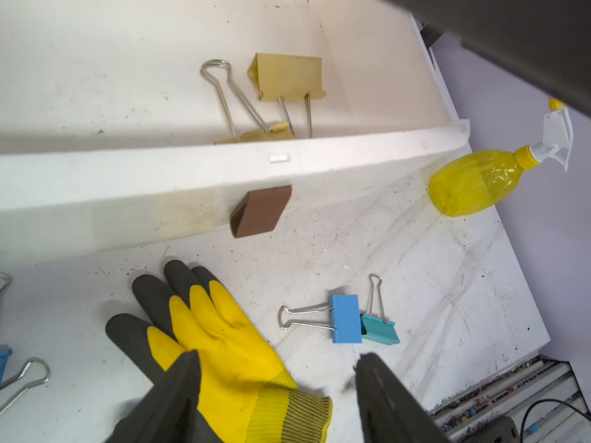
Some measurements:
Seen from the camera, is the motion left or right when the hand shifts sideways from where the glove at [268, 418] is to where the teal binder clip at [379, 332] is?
Right.
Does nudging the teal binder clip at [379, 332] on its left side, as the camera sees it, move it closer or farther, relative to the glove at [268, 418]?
Farther.
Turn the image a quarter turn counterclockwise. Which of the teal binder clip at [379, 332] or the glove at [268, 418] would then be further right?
The glove.
